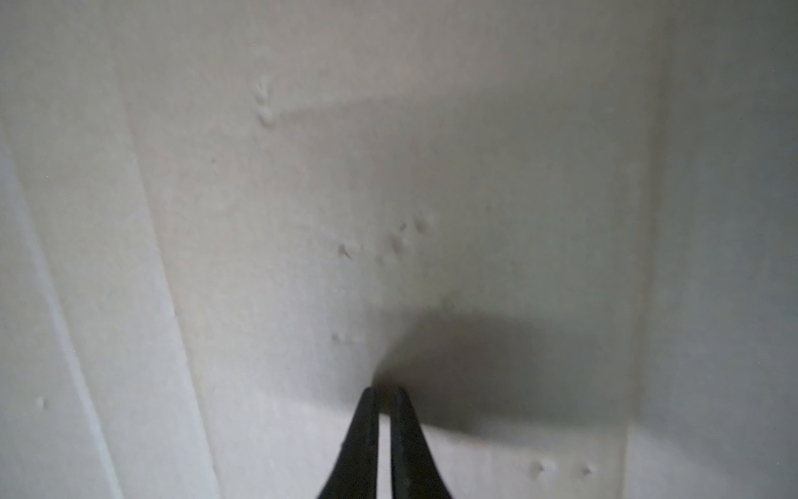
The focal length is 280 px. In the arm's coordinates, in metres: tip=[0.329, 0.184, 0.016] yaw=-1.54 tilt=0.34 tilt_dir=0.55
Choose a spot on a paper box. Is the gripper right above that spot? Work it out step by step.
Paper box: pixel (302, 193)
Spot straight below the gripper: (383, 394)
Offset right in the picture ≈ -0.025 m
Offset up in the picture ≈ 0.066 m
Picture right, in the arm's axes = (cos(yaw), sin(yaw)) = (cos(-1.54), sin(-1.54)) = (0.031, -1.000)
Picture up, in the arm's axes = (-sin(yaw), cos(yaw)) = (1.000, 0.031)
Move = offset right × picture right + offset up × picture up = -0.025 × (0.031, -1.000) + 0.066 × (1.000, 0.031) = (0.065, 0.027) m
Goal = tip + move = (0.329, 0.184) + (0.065, 0.027) = (0.394, 0.211) m
Distance to move = √(0.065² + 0.027²) = 0.070 m
Lined up (within 0.02 m)? 0.070 ≥ 0.02, so no
